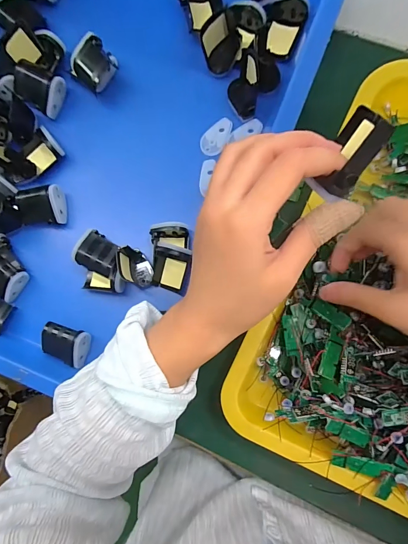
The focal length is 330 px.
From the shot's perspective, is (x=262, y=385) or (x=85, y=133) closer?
(x=262, y=385)

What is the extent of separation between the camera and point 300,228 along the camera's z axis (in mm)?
194

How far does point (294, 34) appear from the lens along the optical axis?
33.7 cm

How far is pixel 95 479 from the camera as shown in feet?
0.698

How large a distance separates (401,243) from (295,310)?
0.095 metres

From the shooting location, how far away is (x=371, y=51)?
345 millimetres

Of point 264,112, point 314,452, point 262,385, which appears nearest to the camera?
point 314,452

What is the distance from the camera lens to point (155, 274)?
310 millimetres

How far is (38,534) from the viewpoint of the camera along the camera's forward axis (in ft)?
0.589

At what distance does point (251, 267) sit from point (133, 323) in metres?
0.099

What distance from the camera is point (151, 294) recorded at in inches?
12.66

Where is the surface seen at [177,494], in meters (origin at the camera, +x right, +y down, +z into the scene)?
(-0.025, 0.206, 0.271)

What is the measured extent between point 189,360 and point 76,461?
0.112 metres

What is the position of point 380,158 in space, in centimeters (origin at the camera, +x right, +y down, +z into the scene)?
(14.8, -9.0, 31.8)

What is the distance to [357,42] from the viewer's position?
343 mm

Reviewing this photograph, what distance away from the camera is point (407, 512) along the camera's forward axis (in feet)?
0.779

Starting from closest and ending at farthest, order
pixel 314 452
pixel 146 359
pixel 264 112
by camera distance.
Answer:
pixel 146 359
pixel 314 452
pixel 264 112

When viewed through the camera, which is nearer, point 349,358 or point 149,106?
point 349,358

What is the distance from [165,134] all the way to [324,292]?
23.3 centimetres

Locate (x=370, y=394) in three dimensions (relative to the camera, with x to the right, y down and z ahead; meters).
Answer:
(0.130, 0.101, 0.261)

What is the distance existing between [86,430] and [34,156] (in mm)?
267

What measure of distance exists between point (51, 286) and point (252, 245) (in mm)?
234

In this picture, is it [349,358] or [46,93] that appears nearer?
[349,358]
